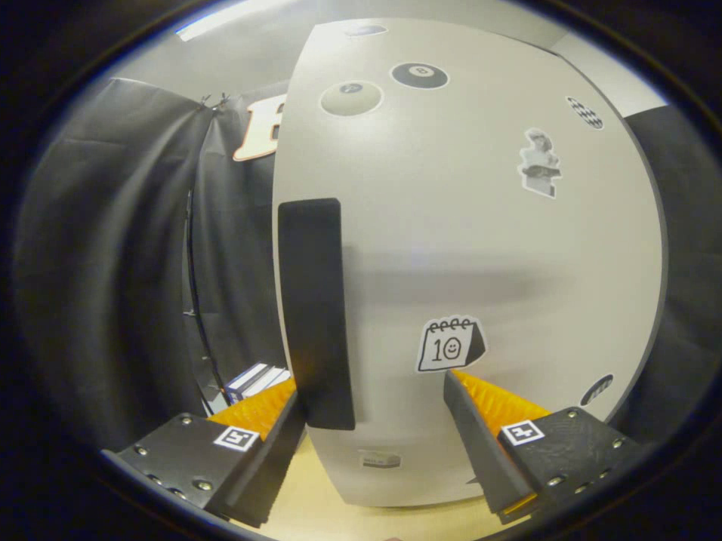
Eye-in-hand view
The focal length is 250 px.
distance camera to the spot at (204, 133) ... 61 cm.
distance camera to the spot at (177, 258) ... 61 cm.
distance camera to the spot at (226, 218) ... 67 cm.
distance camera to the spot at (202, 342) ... 69 cm.
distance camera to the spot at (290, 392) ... 12 cm.
